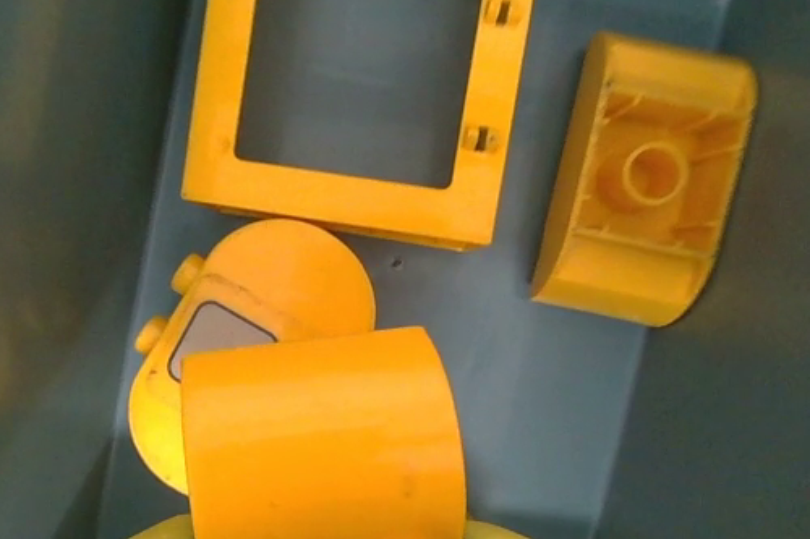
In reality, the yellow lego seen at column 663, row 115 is 3.5 centimeters wide.
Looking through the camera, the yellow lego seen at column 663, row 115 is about 13.4 centimeters away.
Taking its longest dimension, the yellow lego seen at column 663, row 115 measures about 5.8 centimeters.
